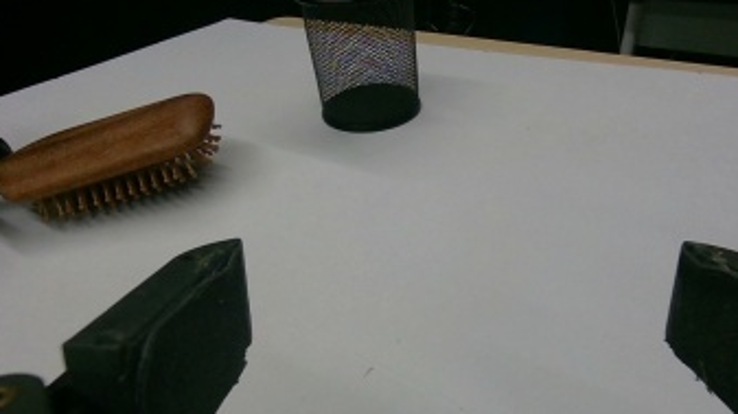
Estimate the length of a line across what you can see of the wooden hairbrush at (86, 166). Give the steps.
Physical span ≈ 5.2 cm
Edges: (75, 128), (99, 208)
Apparent span = √((99 - 75)² + (208 - 128)²) = 84 px
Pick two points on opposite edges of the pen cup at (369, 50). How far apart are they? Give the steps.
Physical span ≈ 7.5 cm
Edges: (312, 54), (415, 48)
Apparent span = √((415 - 312)² + (54 - 48)²) = 103 px
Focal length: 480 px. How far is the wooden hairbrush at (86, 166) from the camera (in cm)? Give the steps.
Depth = focal length · physical span / apparent span = 480 · 5.2 / 84 = 29.7 cm
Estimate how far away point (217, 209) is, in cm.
30.2
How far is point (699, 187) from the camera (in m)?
0.28
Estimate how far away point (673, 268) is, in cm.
23.4
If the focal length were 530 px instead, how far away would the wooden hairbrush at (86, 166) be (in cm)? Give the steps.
Depth = focal length · physical span / apparent span = 530 · 5.2 / 84 = 32.8 cm
